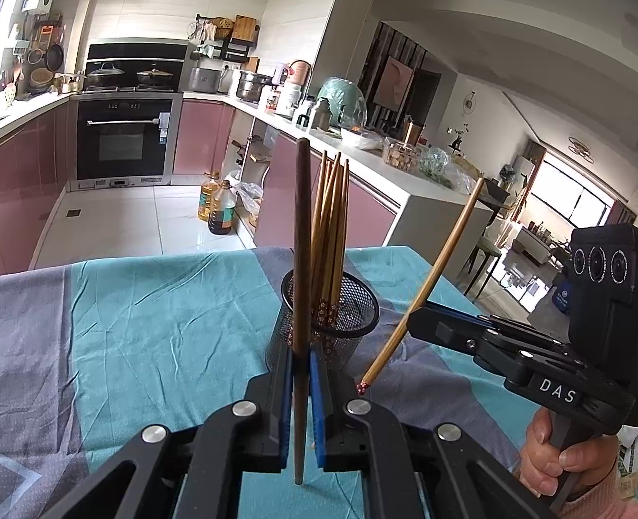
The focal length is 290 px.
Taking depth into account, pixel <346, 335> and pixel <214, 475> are 175mm apart.
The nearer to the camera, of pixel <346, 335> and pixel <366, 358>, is pixel <346, 335>.
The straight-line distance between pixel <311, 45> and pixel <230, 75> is 1011mm.
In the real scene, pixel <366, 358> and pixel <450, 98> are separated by 4657mm, point to point.
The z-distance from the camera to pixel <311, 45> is 1512mm.
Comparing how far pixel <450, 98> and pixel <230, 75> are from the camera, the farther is pixel <450, 98>.
